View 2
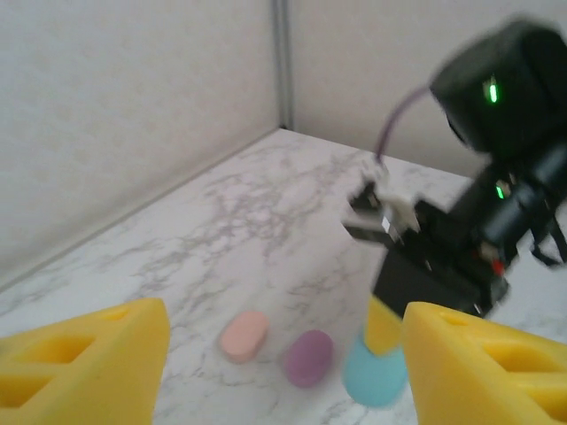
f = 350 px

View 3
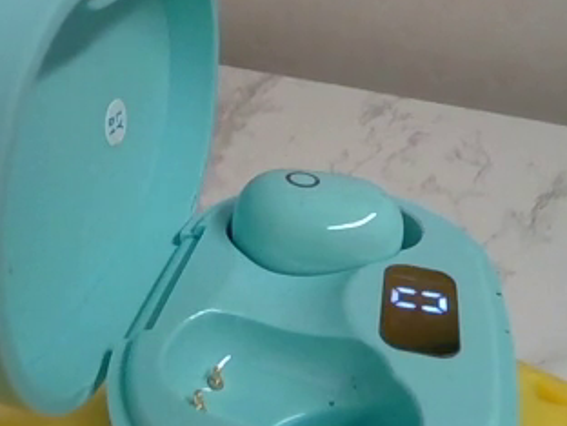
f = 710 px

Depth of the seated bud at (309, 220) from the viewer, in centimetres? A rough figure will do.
8 centimetres.

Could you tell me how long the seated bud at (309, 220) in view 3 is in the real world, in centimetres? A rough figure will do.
2 centimetres.

